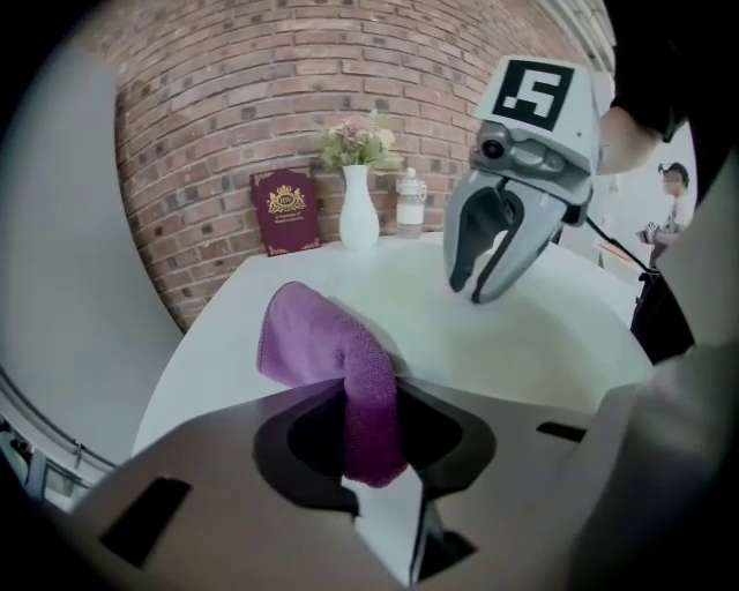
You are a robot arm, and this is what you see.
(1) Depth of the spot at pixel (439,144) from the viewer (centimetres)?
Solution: 45.0 cm
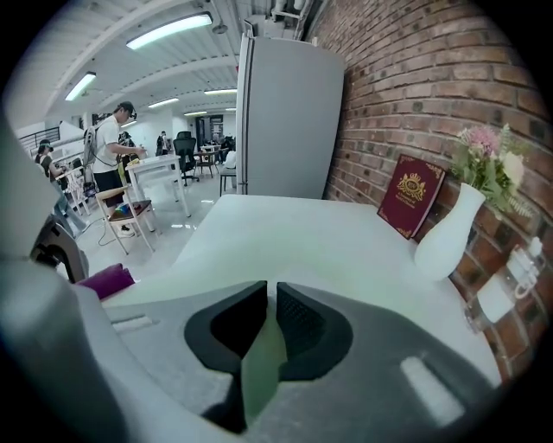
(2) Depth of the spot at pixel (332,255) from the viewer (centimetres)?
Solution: 22.8 cm
